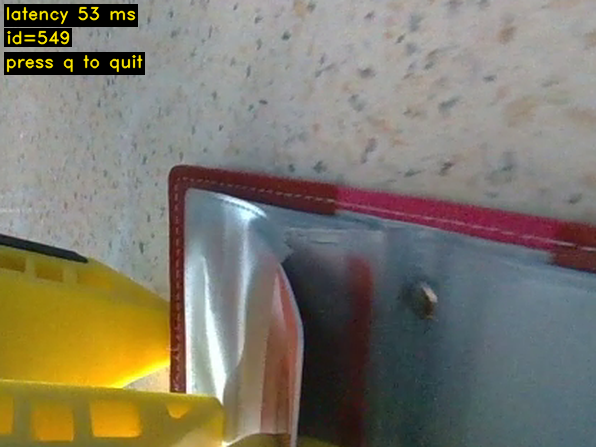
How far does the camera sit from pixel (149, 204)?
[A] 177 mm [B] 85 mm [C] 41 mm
A

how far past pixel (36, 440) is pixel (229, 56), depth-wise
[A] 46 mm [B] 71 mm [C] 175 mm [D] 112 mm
A

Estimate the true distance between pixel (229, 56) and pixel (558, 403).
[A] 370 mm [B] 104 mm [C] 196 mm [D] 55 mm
B

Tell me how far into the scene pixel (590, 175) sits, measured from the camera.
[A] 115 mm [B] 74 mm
B

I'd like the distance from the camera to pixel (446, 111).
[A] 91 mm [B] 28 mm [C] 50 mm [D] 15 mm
A

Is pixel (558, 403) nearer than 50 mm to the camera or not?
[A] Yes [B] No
B

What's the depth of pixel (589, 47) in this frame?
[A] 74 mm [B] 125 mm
A

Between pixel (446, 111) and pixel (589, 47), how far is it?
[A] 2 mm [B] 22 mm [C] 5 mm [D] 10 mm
B

